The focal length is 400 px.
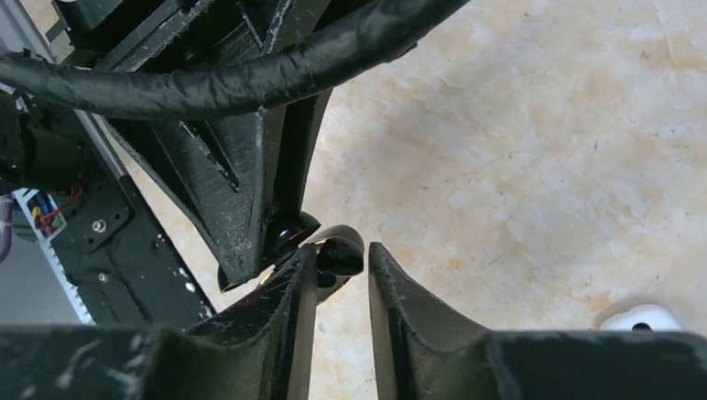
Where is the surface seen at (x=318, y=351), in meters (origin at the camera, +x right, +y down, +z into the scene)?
(-0.032, 0.138, 0.360)

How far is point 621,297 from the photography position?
309mm

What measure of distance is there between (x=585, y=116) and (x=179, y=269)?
0.40m

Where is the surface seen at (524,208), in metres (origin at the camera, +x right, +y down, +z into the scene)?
(0.143, 0.007, 0.331)

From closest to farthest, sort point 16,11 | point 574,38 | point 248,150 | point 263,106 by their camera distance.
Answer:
point 263,106 < point 248,150 < point 574,38 < point 16,11

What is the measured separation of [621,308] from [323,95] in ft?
0.97

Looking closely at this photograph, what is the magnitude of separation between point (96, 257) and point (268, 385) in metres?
0.44

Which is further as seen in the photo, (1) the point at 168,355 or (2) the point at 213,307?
(2) the point at 213,307

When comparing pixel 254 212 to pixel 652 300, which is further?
pixel 652 300

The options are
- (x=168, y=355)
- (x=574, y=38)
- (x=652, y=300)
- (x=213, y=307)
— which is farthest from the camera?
(x=213, y=307)

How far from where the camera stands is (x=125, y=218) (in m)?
0.41

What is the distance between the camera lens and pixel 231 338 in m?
0.07

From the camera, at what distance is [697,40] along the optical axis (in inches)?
12.32

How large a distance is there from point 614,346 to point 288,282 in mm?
79

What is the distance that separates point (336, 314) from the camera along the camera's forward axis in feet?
1.18

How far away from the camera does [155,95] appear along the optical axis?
7.2 cm

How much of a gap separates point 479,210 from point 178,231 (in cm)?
29.6

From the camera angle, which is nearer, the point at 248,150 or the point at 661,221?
the point at 248,150

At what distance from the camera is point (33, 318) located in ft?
1.41

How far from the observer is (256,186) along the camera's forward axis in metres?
0.13

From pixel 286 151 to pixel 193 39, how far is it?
0.163 feet

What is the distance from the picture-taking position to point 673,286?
30.2 centimetres

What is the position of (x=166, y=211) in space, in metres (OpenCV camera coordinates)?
(-0.195, 0.012, 0.410)
